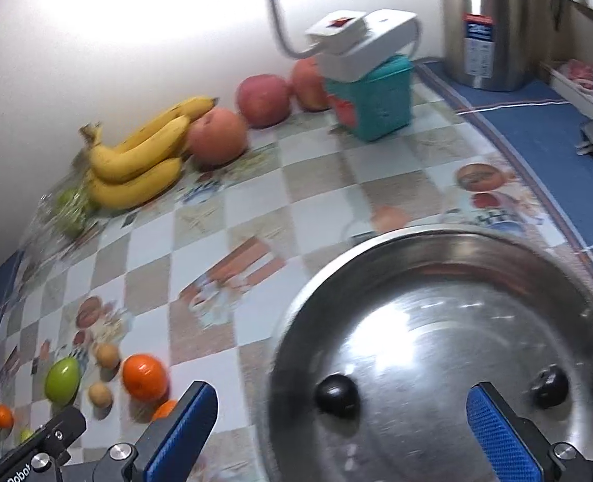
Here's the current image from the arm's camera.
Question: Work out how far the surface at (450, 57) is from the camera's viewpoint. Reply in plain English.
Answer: It's 37.8 centimetres away.

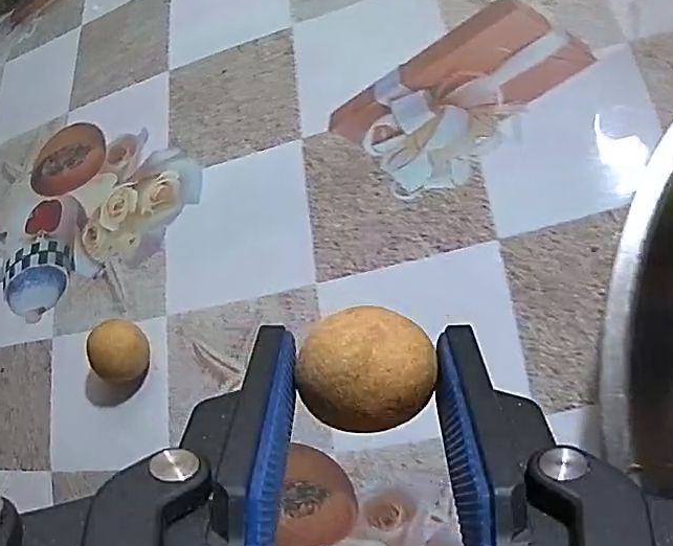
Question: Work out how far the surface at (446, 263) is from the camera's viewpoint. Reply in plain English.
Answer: It's 21.7 centimetres away.

